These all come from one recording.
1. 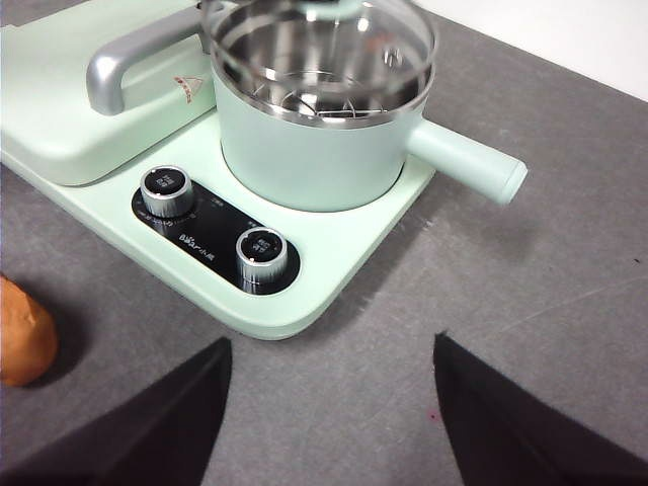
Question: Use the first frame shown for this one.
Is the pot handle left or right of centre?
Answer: Right

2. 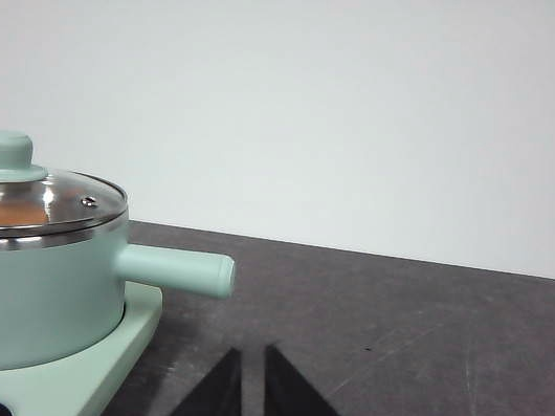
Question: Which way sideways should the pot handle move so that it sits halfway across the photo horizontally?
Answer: Right

